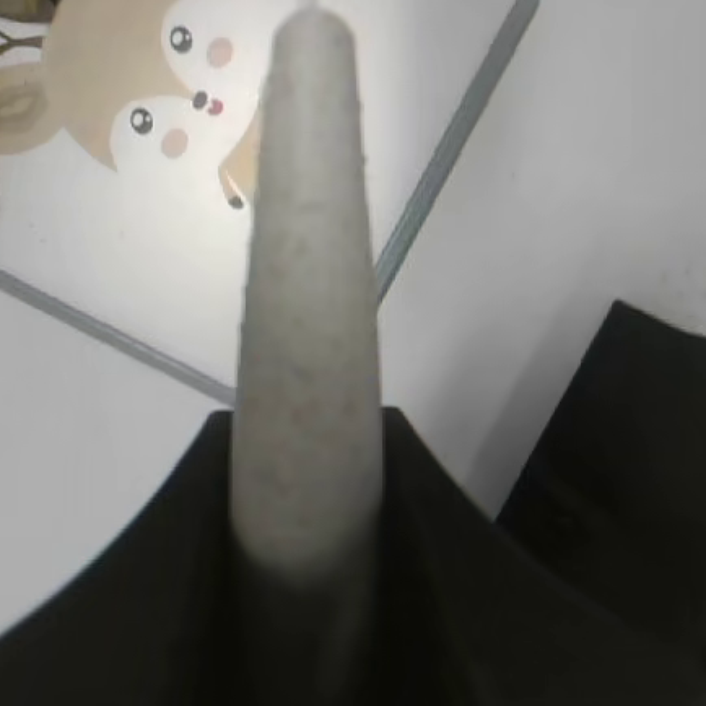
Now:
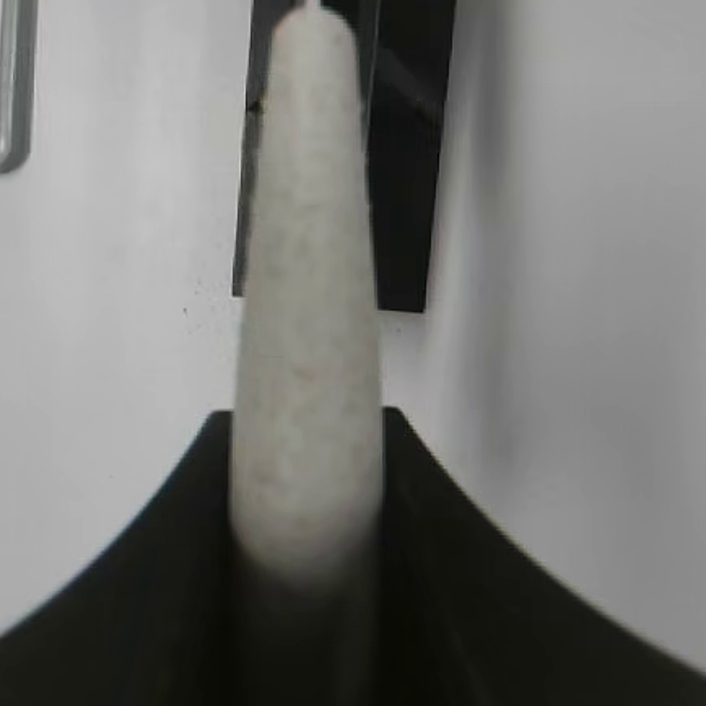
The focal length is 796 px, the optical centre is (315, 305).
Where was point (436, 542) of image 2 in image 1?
on the gripper
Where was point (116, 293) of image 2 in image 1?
hidden
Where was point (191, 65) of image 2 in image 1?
[488, 411]
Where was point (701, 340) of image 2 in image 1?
out of view
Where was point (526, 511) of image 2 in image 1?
out of view
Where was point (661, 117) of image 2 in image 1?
out of view
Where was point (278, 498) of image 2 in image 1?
moved
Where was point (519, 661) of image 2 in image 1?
on the gripper
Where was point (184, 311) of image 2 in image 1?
hidden
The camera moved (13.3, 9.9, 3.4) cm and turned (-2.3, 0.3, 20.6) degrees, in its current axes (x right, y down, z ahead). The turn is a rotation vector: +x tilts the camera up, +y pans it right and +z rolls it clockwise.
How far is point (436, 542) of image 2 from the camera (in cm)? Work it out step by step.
In image 1: it moves with the camera, so can't triangulate
Depth ≈ 8.2 cm
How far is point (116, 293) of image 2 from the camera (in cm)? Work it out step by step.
In image 1: hidden, so can't triangulate
Depth ≈ 33.1 cm
